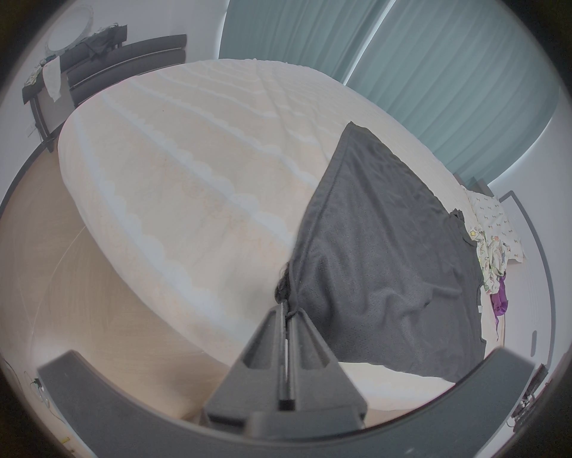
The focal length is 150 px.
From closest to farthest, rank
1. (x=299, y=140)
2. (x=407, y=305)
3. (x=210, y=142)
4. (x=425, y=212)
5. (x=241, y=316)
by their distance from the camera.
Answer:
(x=241, y=316) → (x=407, y=305) → (x=210, y=142) → (x=299, y=140) → (x=425, y=212)

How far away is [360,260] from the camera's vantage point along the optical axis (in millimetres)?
130

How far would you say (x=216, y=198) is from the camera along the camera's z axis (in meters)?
0.122

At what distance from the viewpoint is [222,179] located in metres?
0.132

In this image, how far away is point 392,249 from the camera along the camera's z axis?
0.153 m

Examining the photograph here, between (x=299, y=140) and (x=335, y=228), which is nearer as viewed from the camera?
(x=335, y=228)

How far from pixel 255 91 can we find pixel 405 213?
36.9cm

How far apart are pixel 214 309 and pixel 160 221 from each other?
0.252ft

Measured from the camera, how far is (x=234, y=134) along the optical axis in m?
0.168

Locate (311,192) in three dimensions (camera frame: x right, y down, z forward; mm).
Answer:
(27, -38, 159)

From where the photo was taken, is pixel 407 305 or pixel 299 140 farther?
pixel 299 140

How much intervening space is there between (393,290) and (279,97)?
388 mm

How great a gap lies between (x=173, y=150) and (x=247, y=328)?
17.8 cm

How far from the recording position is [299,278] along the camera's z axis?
10.6cm

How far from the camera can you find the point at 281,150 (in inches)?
6.92

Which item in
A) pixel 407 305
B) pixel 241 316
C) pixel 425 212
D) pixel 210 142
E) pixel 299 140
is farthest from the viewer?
pixel 425 212

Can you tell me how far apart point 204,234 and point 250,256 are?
0.038m

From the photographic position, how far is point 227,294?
95mm

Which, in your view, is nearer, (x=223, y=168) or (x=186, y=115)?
(x=223, y=168)

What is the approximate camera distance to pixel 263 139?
0.583ft

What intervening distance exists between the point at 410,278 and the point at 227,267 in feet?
0.618

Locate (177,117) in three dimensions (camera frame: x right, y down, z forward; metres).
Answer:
(-0.146, -0.150, 0.155)

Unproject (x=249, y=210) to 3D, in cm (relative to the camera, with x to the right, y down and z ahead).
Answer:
(-3.0, -1.5, 12.7)
